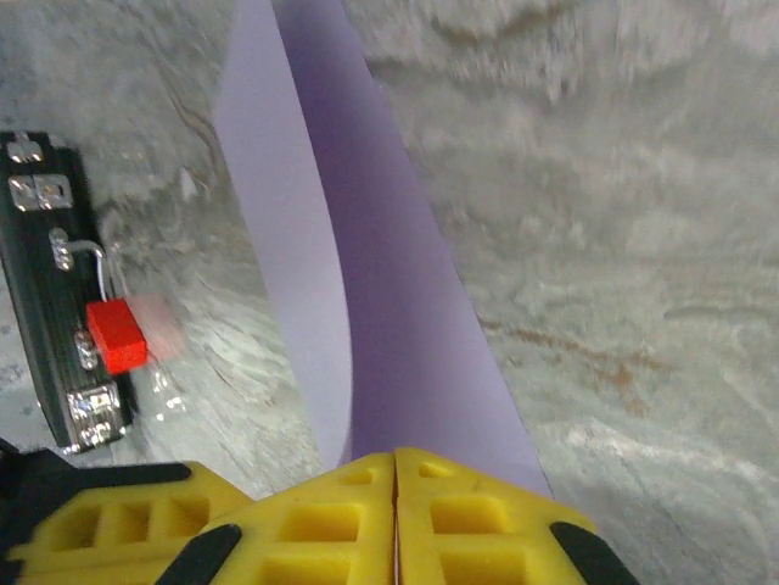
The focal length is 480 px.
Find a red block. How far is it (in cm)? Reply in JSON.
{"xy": [117, 335], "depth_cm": 39.5}
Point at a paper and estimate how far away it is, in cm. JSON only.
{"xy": [429, 389], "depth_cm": 15.1}
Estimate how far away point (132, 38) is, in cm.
27.9
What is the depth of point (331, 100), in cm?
15.6
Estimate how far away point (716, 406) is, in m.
0.092
